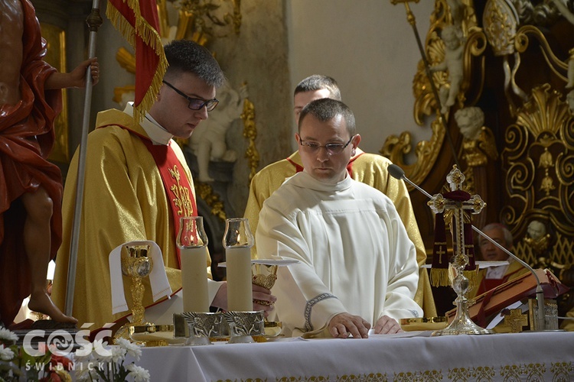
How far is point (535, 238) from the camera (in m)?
7.105
